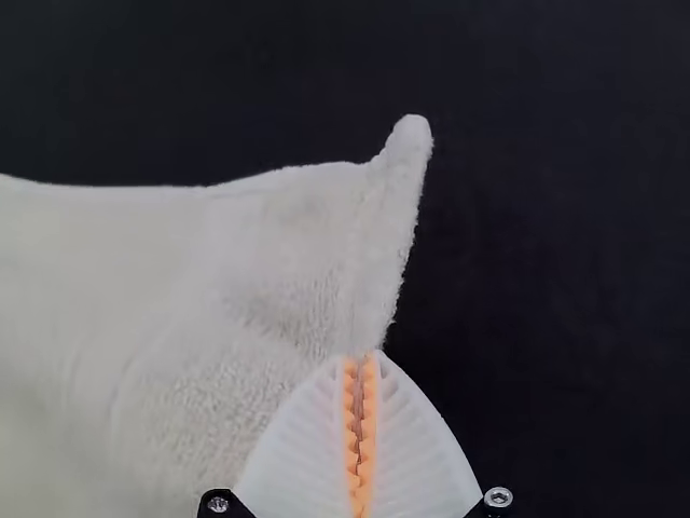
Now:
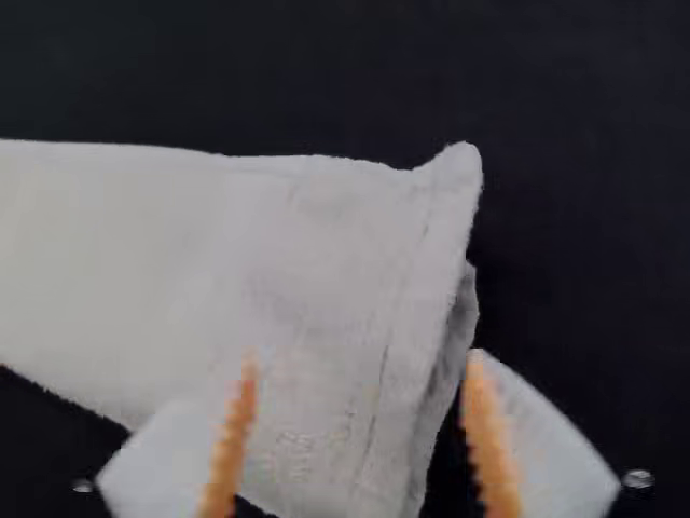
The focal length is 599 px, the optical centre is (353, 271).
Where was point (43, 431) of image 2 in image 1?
out of view
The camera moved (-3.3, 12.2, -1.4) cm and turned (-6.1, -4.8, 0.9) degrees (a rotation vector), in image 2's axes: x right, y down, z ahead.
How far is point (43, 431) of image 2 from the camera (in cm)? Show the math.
Match in image 1: out of view, so can't triangulate
Depth ~ 20.7 cm
